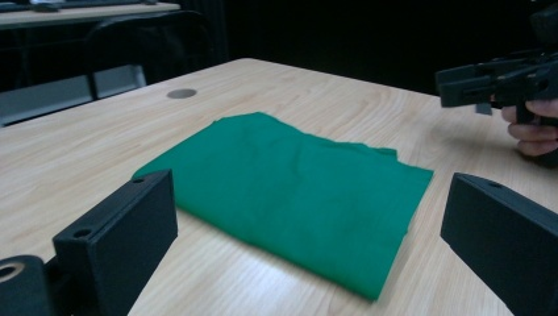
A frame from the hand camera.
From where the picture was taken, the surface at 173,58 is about 39.6 inches away.
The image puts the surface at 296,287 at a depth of 7.3 inches.
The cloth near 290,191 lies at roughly 10.0 inches from the camera.
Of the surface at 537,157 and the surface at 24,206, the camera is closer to the surface at 24,206.
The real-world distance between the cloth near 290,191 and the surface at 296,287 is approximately 3.4 inches.
